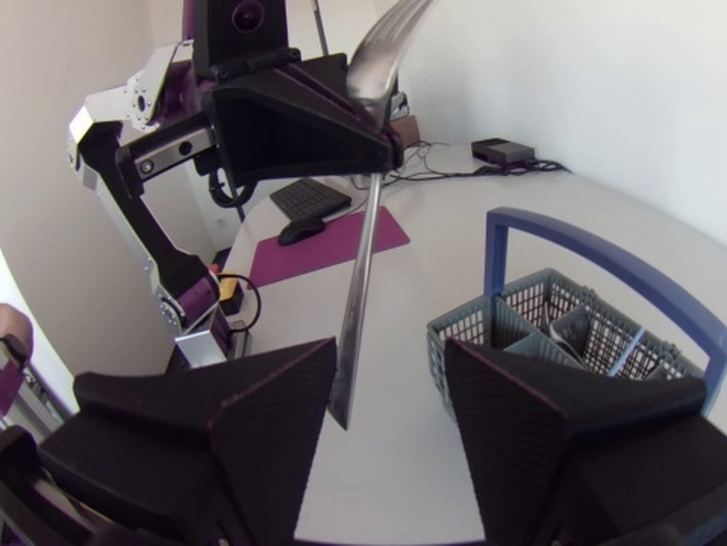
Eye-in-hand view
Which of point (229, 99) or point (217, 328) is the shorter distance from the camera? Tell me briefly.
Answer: Going with point (229, 99).
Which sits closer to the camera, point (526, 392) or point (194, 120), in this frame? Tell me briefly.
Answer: Point (526, 392), by the look of it.
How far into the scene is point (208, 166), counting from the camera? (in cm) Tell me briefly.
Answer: Somewhere near 15.2 centimetres.
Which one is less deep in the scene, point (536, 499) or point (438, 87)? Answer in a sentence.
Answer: Point (536, 499) is the nearer one.
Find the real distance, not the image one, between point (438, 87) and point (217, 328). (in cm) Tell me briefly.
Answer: Roughly 162.4 centimetres.
